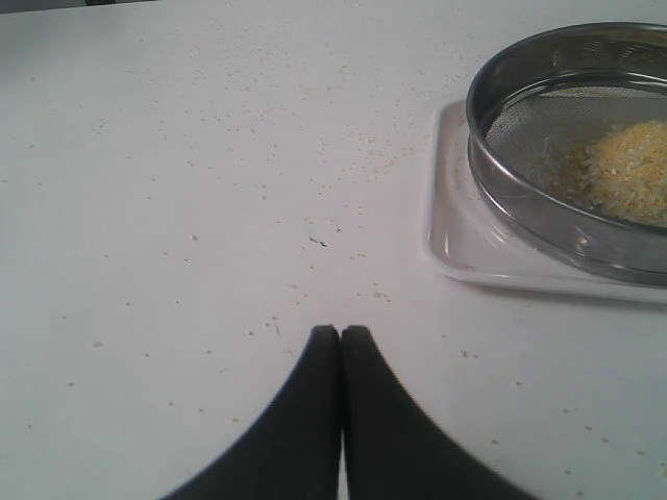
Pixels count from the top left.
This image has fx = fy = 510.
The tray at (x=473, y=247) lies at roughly 31.4 cm from the camera.
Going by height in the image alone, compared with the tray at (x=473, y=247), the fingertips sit lower.
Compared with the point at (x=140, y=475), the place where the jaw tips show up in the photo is higher.
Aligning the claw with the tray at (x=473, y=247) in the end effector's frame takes 8.5 cm right and 5.0 cm down.
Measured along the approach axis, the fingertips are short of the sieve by 31.5 cm.
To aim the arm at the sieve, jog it 17.1 cm right and 2.7 cm up.
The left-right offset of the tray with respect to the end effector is 8.5 cm right.
